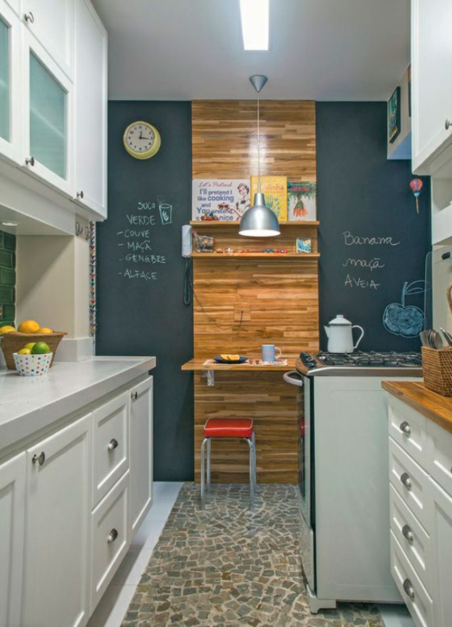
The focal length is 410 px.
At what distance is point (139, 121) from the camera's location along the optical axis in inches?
120

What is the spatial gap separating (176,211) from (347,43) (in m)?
1.50

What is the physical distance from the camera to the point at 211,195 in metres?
3.03

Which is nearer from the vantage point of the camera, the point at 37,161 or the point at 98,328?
the point at 37,161

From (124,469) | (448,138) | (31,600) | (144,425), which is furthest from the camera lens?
(144,425)

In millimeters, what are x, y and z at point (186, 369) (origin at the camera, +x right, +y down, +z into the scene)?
(-241, 338, 2494)

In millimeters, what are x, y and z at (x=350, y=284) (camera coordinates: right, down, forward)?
(914, -216, 3039)

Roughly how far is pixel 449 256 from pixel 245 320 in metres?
1.37

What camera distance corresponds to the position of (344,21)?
2.22 meters

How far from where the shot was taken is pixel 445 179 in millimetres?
1955

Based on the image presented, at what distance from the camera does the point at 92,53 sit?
2115 mm

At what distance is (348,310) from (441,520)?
79.7 inches

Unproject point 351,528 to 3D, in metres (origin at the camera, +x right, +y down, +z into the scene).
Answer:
(0.50, 0.86, 1.66)

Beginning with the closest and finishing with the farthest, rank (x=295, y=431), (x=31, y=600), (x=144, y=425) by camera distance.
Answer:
1. (x=31, y=600)
2. (x=144, y=425)
3. (x=295, y=431)

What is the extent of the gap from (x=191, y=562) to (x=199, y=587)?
0.20 m

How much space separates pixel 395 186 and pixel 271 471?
226cm

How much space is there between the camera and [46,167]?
5.48 ft

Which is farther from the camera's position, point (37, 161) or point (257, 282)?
point (257, 282)

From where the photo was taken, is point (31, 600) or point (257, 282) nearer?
point (31, 600)

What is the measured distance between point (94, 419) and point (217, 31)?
2137 millimetres

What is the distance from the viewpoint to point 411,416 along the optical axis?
1.34 m

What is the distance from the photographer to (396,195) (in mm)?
3041

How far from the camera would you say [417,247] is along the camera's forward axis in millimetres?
3025
